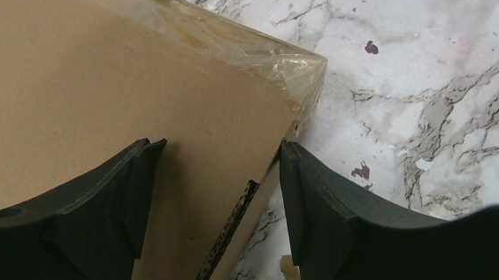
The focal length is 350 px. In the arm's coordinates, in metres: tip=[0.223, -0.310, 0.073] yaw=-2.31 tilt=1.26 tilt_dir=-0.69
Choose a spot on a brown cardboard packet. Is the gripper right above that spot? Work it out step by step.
Brown cardboard packet: at (73, 64)
Spot straight below the gripper: (217, 150)
Offset right in the picture ≈ -0.072 m
Offset up in the picture ≈ 0.045 m
Picture right, in the arm's axes = (cos(yaw), sin(yaw)) = (cos(-2.31), sin(-2.31)) = (-0.674, -0.739)
Picture up, in the arm's axes = (-sin(yaw), cos(yaw)) = (0.739, -0.674)
Move = offset right · picture right + offset up · picture up = -0.072 · (-0.674, -0.739) + 0.045 · (0.739, -0.674) = (0.082, 0.023) m
Target = tip + move = (0.223, -0.310) + (0.082, 0.023) = (0.305, -0.287) m
Length of the move = √(0.082² + 0.023²) = 0.085 m
Lined up (within 0.02 m)? 0.085 ≥ 0.02, so no
